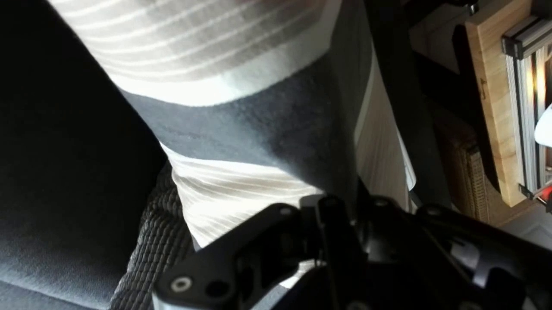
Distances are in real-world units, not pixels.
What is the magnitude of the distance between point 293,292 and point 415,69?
881mm

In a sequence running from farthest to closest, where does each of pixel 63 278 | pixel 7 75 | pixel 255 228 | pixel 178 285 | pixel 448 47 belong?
pixel 448 47
pixel 63 278
pixel 7 75
pixel 255 228
pixel 178 285

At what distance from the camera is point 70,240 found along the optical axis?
0.438m

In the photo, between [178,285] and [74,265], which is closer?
[178,285]

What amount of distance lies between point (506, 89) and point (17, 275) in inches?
32.69

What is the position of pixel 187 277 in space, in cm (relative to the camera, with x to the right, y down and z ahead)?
(-2.5, 3.3, 8.7)

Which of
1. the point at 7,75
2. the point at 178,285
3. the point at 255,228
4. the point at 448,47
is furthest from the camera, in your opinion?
the point at 448,47

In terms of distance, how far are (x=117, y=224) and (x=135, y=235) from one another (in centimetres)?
3.5

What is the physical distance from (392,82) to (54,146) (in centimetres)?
76.0

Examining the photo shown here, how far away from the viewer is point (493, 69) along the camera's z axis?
555mm

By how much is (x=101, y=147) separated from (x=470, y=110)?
0.742 m

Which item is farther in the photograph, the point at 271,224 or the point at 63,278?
the point at 63,278

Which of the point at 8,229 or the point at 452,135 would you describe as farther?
the point at 452,135

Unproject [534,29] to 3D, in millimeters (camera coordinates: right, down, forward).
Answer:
(388, -194, 481)

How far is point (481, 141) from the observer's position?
0.763 m

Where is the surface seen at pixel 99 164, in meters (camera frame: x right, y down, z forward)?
(-0.265, 0.011, 0.469)

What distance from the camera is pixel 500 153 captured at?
0.714 meters

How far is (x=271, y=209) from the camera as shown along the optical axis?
0.397 feet

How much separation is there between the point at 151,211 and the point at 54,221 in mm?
124

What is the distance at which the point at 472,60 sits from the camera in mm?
570

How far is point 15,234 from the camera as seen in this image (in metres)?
0.396

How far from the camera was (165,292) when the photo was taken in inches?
3.17

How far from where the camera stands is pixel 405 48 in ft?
2.623
